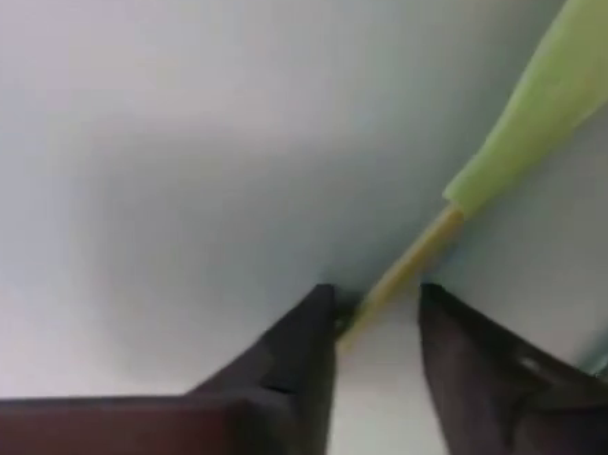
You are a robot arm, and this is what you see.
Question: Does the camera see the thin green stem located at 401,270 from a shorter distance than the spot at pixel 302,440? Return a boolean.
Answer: False

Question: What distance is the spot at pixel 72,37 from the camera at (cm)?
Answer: Estimated at 10 centimeters.

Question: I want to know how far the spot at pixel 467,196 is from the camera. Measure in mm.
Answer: It's 93 millimeters away.

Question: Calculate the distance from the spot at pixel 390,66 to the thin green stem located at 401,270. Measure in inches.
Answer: I'd say 2 inches.

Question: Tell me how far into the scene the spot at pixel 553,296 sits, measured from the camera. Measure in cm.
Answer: The camera is 10 centimeters from the spot at pixel 553,296.

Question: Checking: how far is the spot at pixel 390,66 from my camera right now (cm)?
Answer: The spot at pixel 390,66 sits about 9 centimeters away.

